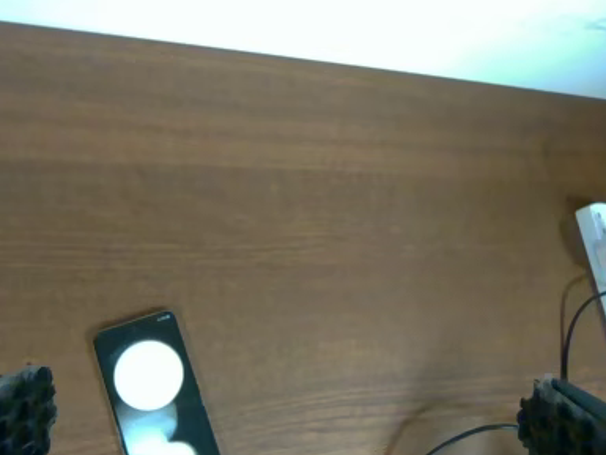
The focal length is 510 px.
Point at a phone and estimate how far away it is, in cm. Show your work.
Position in the image: (153, 394)
Endpoints: (119, 430), (202, 402)
Size in the image = sqrt((202 - 119)^2 + (430 - 402)^2) = 88 px
Real size ≈ 7.0 cm
Distance = focal length * real size / size in the image = 510 * 7.0 / 88 = 40.6 cm
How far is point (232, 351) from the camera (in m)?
0.469
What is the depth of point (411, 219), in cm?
59.7
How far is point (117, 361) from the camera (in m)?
0.427
